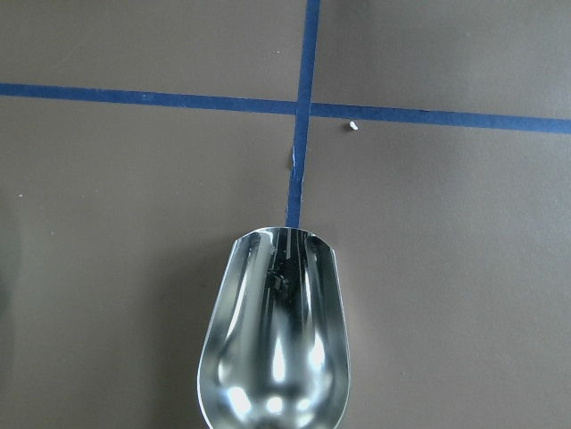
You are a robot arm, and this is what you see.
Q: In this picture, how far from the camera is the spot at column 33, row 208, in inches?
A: 13 inches
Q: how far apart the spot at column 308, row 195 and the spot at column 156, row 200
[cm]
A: 11 centimetres
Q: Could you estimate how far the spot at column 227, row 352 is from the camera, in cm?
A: 28 centimetres
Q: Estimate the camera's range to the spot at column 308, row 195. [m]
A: 0.30 metres
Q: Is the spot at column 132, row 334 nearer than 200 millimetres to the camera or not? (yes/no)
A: no
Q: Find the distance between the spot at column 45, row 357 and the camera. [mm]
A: 315 millimetres
